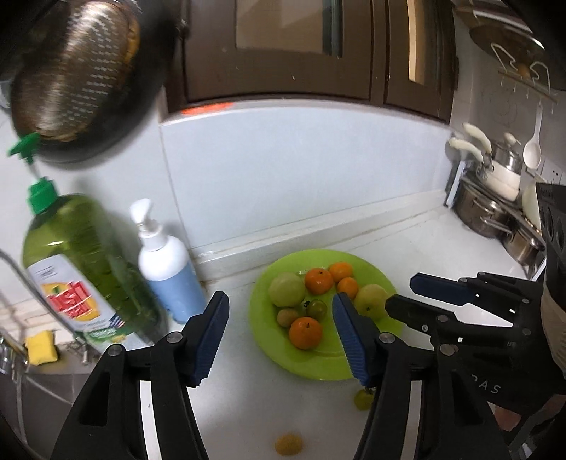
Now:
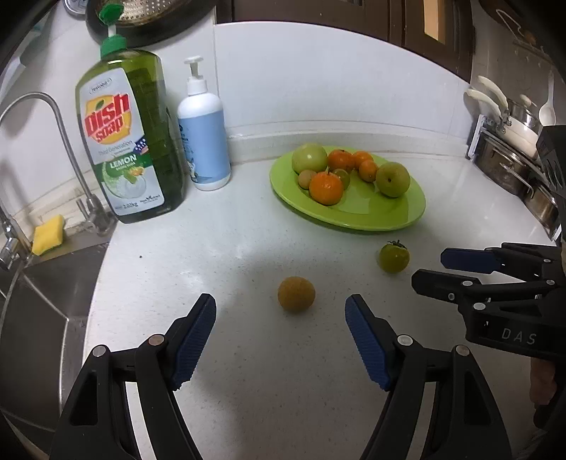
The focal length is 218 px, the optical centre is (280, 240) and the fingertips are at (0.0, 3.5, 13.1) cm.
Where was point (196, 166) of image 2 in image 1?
[174, 314]
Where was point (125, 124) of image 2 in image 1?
[92, 308]
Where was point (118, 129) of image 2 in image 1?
[87, 311]
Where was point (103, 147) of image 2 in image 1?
[78, 322]
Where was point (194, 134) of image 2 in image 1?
[165, 293]
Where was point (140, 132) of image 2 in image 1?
[110, 312]
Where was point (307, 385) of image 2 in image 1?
out of view
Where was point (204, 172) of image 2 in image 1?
[183, 318]
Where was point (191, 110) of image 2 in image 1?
[156, 273]
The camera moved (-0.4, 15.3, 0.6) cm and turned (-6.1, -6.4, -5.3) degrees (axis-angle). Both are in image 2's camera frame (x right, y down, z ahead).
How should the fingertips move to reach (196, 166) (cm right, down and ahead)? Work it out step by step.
In image 1: (174, 314)
Lens distortion: too large to triangulate
Depth by eye ≈ 25.9 cm
Right of the camera ≈ -10.9 cm
Down from the camera ≈ -9.7 cm
Offset = (right, down, depth) - fingertips = (-10.9, -9.7, 25.9) - (0.0, 3.5, 13.1) = (-10.9, -13.2, 12.8) cm
Between the fingers? no
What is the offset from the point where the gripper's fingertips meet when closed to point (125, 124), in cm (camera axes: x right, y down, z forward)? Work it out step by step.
In image 1: (92, 308)
Lens distortion: too large to triangulate
Depth by eye ≈ 16.0 cm
Right of the camera ≈ -16.2 cm
Down from the camera ≈ -12.1 cm
Offset = (right, down, depth) - fingertips = (-16.2, -12.1, 16.0) - (0.0, 3.5, 13.1) = (-16.2, -15.6, 2.9) cm
Between the fingers? no
